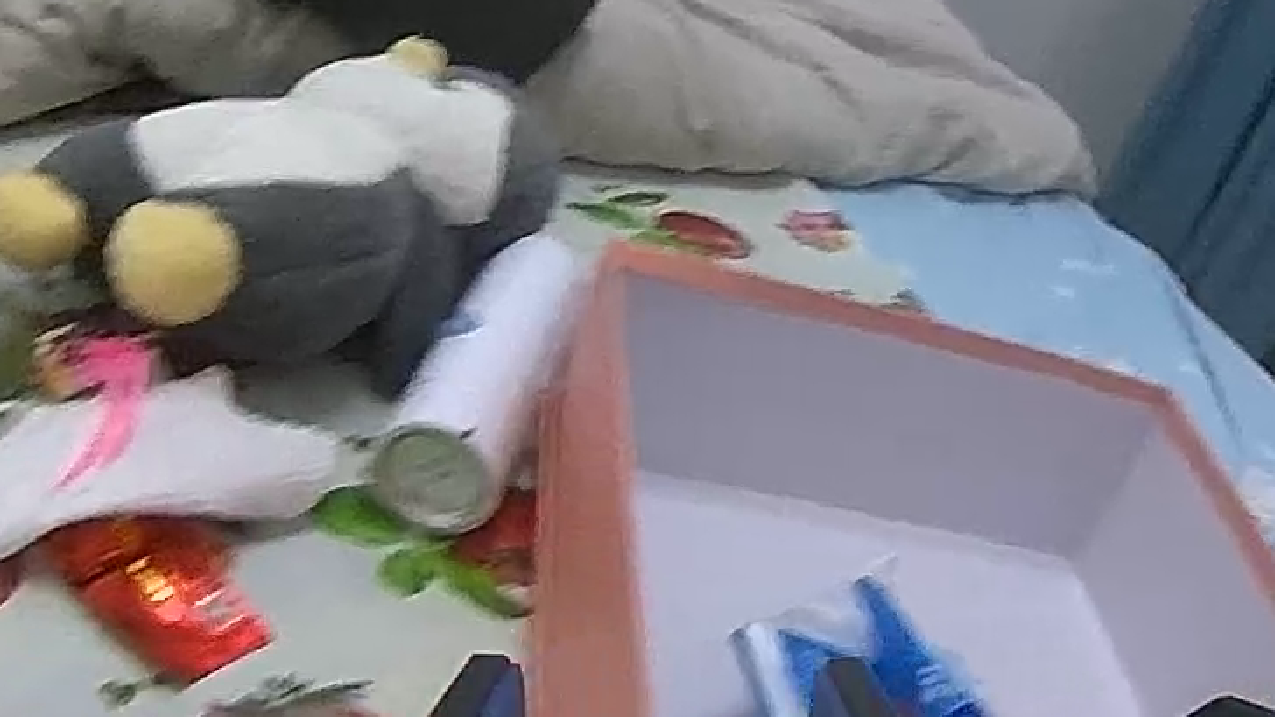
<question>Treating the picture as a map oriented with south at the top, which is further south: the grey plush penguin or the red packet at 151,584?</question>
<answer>the grey plush penguin</answer>
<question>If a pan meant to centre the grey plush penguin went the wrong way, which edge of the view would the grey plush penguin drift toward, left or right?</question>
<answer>left</answer>
